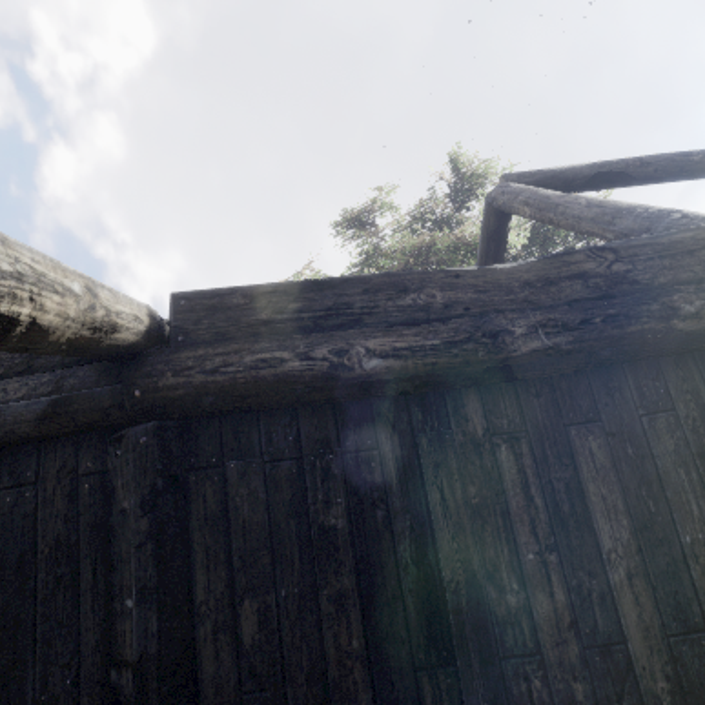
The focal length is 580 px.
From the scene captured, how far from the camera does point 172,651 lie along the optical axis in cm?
312

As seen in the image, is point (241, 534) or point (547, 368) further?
point (547, 368)

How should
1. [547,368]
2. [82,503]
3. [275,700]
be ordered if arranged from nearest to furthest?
[275,700] → [82,503] → [547,368]

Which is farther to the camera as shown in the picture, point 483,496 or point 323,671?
point 483,496

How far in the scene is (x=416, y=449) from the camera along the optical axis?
3.64 metres

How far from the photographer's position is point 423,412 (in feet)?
12.2

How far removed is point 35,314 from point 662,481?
3543 mm

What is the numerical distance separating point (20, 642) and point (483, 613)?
2.62m

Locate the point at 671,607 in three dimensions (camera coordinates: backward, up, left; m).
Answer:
(-3.42, -1.46, -1.81)

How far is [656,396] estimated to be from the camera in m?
3.83

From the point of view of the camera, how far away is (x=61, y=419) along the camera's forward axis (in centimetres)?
342

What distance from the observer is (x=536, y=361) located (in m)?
3.78

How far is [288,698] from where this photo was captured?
3.14 meters

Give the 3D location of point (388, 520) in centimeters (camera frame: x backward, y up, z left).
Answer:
(-349, -101, -21)

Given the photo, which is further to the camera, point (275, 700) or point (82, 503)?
point (82, 503)

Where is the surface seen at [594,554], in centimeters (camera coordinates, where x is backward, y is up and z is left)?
(-350, -119, -141)

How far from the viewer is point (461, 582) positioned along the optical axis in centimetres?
338

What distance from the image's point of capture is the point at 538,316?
387 centimetres

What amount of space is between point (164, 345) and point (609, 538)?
9.80ft

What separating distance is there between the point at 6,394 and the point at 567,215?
6.19 meters

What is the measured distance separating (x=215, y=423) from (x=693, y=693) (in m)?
3.08

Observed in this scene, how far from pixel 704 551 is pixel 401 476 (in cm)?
180

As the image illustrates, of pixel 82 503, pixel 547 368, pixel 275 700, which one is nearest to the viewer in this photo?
pixel 275 700
